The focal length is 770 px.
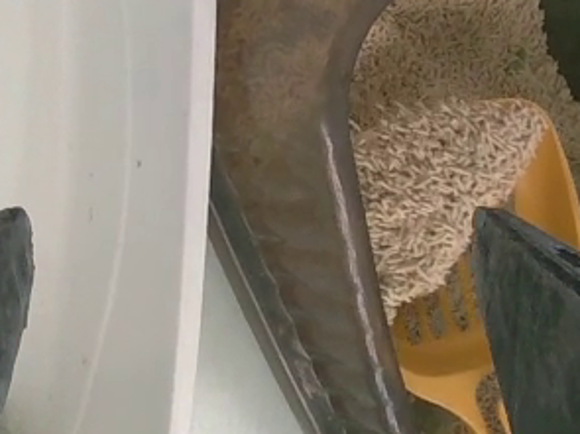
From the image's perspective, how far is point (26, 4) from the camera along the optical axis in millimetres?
274

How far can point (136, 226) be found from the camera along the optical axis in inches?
10.59

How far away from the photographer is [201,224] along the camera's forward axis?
24.7 centimetres

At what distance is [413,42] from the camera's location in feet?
1.209

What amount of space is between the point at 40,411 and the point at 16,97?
0.123 metres

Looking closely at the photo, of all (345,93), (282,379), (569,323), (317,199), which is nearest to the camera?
(569,323)

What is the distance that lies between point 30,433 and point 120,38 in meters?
0.158

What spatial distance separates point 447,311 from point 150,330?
0.427 feet

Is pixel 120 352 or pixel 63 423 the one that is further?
pixel 63 423

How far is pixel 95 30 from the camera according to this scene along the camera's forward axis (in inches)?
10.88

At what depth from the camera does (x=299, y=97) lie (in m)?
0.237

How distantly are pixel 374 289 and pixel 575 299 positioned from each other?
15.3cm

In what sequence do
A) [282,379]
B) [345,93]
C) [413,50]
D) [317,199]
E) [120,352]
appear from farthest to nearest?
[413,50], [282,379], [120,352], [317,199], [345,93]

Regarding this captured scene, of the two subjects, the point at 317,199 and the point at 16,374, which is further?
the point at 16,374

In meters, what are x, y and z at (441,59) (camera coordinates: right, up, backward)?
(0.077, 0.080, -0.387)

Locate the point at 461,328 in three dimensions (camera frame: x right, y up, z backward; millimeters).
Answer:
(70, -45, -322)

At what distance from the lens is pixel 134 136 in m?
0.266

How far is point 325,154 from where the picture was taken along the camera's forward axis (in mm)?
238

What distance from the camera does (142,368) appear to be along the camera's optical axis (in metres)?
0.267

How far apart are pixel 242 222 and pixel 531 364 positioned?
16.9cm

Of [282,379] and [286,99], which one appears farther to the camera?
[282,379]

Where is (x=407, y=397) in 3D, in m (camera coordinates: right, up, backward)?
(0.043, -0.065, -0.290)
